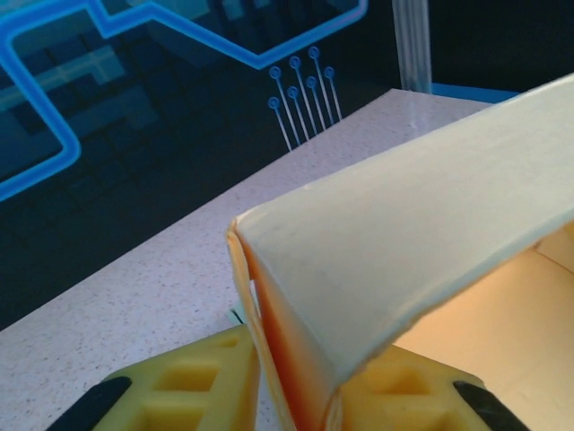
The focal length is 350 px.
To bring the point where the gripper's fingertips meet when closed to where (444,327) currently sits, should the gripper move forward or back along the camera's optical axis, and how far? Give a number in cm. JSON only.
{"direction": "forward", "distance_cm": 12.3}

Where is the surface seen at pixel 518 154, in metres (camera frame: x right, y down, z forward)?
(0.062, -0.016, 0.092)

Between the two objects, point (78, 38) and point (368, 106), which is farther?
point (368, 106)

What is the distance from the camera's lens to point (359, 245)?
0.268ft

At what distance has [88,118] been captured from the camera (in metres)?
0.412

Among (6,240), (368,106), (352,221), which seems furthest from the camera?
(368,106)

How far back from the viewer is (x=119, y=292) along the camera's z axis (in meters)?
0.432

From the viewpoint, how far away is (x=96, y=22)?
0.383m

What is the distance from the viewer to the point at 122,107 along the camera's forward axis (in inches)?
16.78

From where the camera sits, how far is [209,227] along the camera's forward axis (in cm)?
47.9

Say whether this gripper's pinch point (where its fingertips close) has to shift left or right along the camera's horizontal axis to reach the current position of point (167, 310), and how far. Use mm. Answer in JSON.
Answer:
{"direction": "left", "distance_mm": 132}

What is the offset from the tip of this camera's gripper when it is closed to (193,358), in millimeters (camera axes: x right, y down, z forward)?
(-20, -5, -22)

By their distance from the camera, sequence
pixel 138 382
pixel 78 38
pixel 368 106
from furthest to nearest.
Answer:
pixel 368 106 → pixel 78 38 → pixel 138 382

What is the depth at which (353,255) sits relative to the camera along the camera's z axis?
8.0cm

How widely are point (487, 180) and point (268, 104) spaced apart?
1.554 ft

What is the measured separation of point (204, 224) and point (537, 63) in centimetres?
51.6

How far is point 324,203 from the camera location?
0.308 ft

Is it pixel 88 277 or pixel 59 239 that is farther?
pixel 88 277

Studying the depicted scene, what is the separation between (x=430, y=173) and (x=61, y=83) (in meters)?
0.434

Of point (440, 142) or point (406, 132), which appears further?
point (406, 132)

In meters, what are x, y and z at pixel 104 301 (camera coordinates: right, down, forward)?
(-0.225, 0.106, 0.427)

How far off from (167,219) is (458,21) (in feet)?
1.764

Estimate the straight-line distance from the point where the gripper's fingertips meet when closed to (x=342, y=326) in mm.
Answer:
29

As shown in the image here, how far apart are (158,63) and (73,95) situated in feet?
0.342

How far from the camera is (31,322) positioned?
1.435 ft

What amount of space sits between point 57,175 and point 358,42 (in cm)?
48.2

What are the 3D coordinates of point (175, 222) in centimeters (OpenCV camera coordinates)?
(-16.5, 1.1, 51.7)
